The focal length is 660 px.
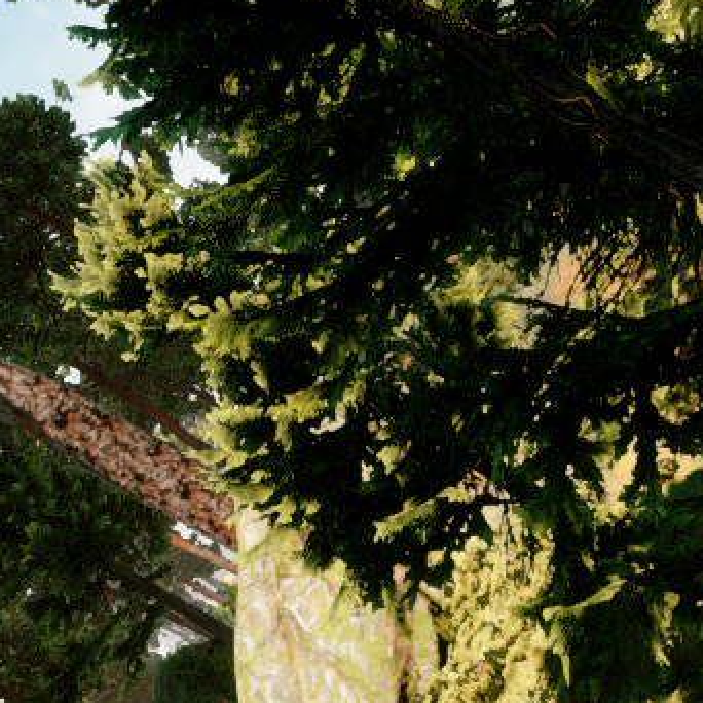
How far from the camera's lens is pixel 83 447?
17244 millimetres

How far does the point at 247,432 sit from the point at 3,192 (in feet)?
76.3

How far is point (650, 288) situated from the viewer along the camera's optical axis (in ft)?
37.4

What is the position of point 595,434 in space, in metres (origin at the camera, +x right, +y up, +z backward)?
(3.82, -1.24, -10.28)

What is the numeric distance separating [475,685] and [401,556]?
9.50ft

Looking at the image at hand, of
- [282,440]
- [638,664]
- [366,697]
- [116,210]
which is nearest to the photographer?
[282,440]

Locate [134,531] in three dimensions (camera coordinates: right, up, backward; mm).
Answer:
(-7482, -6086, -24125)

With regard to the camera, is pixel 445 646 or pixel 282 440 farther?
pixel 445 646

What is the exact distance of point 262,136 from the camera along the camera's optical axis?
8.13ft

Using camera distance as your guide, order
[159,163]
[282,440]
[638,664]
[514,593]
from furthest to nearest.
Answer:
[159,163], [514,593], [638,664], [282,440]

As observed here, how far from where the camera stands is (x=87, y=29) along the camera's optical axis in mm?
2563

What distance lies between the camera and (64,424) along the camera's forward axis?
17.2 m

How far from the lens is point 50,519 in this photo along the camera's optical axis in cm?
2027

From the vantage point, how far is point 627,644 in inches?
249

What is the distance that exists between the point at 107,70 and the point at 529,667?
287 inches

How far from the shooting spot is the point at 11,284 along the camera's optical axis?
89.8 ft

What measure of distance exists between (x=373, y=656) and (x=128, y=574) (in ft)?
51.8

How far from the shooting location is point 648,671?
5905 millimetres

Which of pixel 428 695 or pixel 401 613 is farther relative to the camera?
pixel 401 613

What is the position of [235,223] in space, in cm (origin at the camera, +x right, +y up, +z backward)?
(-44, 51, -252)

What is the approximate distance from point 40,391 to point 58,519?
5054mm

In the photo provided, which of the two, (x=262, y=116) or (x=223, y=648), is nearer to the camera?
(x=262, y=116)

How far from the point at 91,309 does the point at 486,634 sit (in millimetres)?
6281
